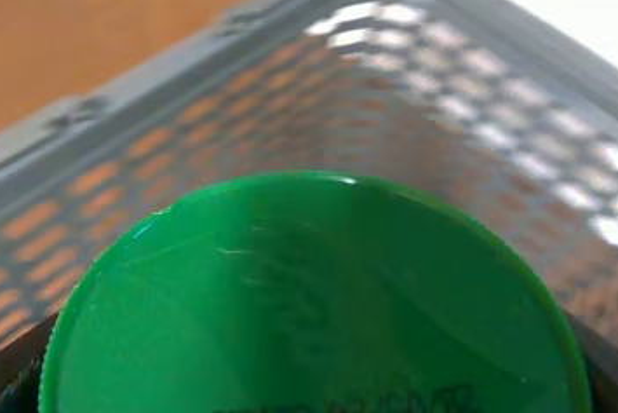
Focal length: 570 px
What 3D move, in the hand's own frame, puts the fingertips on the green-lidded jar, in m? -> 0.002 metres right, 0.022 metres up, 0.019 metres back
